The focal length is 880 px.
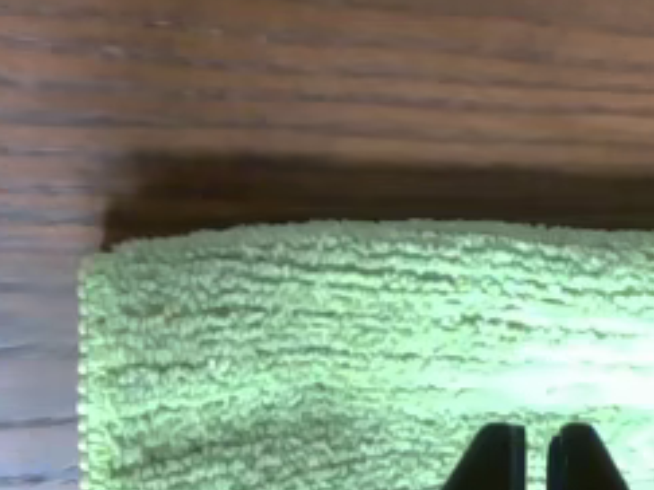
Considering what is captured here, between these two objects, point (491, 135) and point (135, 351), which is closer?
point (135, 351)

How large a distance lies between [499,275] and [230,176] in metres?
0.052

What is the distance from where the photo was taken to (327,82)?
0.535 feet

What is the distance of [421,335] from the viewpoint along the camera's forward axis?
0.162m

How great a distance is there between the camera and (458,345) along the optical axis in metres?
0.164

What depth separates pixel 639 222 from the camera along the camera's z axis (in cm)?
18.4

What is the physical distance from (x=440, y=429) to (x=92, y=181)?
0.076 meters

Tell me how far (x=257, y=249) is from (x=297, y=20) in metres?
0.041

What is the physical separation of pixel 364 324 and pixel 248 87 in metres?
0.047

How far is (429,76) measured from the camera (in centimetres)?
16.7

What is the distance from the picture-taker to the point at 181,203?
0.534 feet

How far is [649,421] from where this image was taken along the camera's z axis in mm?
176

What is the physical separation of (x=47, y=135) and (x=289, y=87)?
40 mm

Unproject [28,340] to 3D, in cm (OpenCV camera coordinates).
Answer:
(-4.8, 1.5, 16.3)

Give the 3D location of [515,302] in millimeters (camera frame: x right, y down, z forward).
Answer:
(36, 11, 164)

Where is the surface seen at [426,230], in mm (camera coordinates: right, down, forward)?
(19, -3, 166)

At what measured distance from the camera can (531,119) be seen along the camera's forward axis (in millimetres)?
173

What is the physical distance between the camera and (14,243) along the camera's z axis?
0.159 meters

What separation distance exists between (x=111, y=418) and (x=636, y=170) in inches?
4.40
